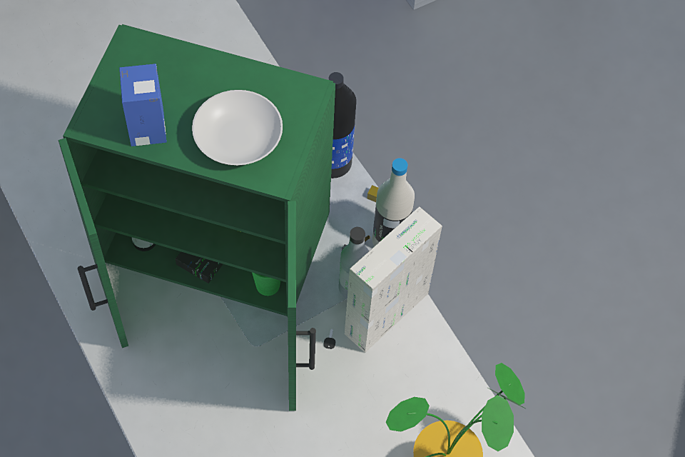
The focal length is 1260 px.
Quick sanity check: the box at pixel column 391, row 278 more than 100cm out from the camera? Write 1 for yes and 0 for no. 1
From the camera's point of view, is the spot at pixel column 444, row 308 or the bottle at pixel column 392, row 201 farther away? The spot at pixel column 444, row 308.
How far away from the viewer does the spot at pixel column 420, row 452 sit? 235cm.
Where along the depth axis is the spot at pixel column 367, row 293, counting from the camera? 235cm.
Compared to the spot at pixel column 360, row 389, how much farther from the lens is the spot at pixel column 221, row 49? 40cm.
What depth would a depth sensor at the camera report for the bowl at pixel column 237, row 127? 225cm.
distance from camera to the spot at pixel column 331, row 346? 257cm.
